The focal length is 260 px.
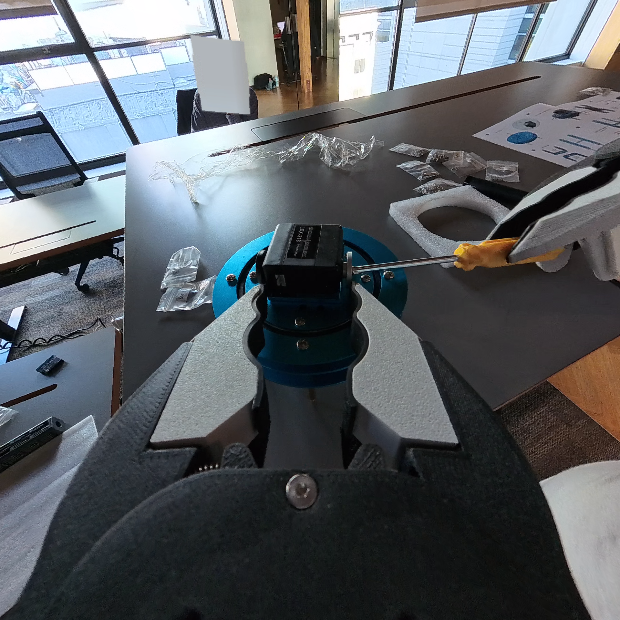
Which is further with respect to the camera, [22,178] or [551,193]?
[22,178]

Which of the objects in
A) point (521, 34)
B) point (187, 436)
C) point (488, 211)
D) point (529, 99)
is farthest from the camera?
point (521, 34)

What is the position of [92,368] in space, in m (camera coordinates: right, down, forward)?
(-0.645, 0.175, 0.771)

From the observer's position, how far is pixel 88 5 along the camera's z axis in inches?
84.51

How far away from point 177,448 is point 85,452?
0.806 metres

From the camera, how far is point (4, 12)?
2000mm

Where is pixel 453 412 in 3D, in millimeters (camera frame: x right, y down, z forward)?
(38, 27, 69)

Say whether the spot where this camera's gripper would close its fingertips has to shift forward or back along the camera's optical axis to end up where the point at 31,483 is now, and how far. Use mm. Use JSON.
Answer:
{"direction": "forward", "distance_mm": 430}

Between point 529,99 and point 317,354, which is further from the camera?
point 529,99

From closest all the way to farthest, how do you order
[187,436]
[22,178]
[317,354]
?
[187,436] → [317,354] → [22,178]

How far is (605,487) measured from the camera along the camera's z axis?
196 millimetres

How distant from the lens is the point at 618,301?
0.739ft

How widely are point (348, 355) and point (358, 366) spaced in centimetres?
5.0

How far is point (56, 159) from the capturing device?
184.7cm

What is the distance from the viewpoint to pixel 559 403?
1.234m

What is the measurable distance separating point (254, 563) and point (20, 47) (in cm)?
385.1

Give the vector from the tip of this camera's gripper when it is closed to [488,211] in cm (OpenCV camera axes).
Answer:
(21.5, -10.4, 15.9)

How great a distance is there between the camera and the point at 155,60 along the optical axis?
2.522 metres

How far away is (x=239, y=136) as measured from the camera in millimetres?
570

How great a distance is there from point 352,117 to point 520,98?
388mm

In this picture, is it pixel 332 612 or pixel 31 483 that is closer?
pixel 332 612

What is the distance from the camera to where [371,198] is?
0.366 meters

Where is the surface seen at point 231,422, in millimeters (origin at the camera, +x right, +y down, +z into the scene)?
(-20, 29, 67)

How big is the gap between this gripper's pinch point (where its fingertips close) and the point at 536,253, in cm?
13.6

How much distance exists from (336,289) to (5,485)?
92.0 centimetres

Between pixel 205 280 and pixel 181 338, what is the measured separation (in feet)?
0.220

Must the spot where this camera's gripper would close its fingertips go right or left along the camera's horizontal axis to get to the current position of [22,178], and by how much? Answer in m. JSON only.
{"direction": "left", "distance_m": 2.011}
